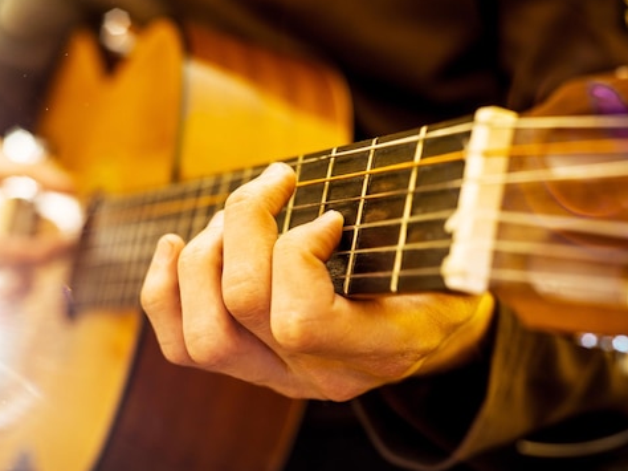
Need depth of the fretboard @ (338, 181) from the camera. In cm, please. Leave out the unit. 44.7
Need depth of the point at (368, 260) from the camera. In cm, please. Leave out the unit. 42.7
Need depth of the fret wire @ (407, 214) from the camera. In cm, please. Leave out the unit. 41.9
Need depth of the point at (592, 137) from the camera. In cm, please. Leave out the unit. 41.5
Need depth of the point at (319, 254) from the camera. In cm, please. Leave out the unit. 42.9
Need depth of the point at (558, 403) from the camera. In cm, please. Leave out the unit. 58.2
